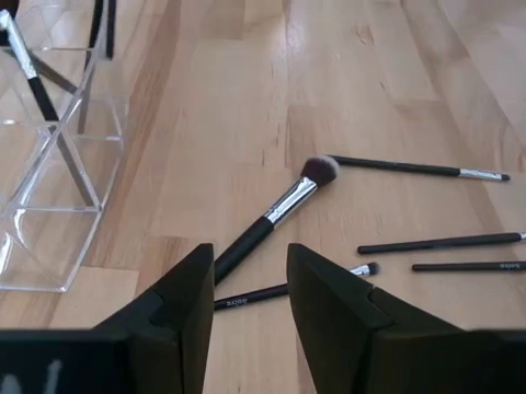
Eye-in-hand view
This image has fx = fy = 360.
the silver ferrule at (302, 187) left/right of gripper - right
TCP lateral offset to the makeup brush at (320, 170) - 2.3 inches to the right
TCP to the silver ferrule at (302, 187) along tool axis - 5.1 inches
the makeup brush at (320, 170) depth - 9.4 inches
